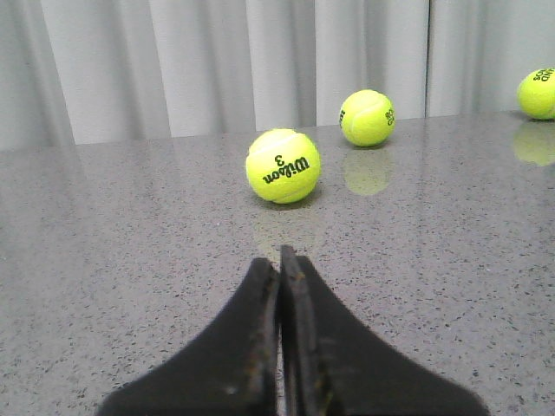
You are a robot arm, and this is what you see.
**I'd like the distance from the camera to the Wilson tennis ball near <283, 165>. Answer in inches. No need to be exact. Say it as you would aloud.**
fifteen inches

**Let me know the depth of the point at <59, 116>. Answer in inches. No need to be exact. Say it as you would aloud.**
twenty-eight inches

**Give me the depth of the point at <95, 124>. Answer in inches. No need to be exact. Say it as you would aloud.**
twenty-seven inches

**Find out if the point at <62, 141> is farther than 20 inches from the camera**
yes

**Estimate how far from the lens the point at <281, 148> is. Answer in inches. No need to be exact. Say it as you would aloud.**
fifteen inches

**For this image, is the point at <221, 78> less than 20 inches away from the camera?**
no

